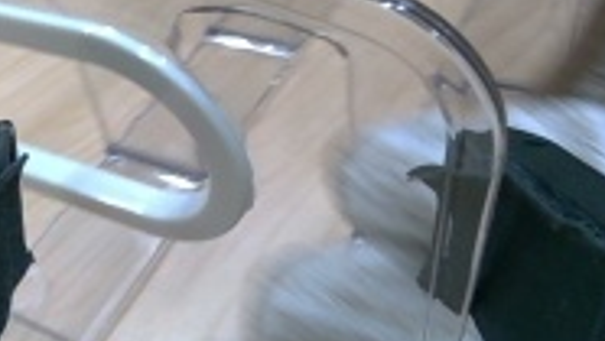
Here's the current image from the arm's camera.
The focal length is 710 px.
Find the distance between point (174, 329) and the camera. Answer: about 210 millimeters
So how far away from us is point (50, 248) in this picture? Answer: about 232 millimeters
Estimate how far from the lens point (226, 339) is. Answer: about 207 millimeters
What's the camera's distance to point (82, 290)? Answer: about 220 millimeters
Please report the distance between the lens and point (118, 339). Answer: about 208 millimeters
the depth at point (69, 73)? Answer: about 296 millimeters
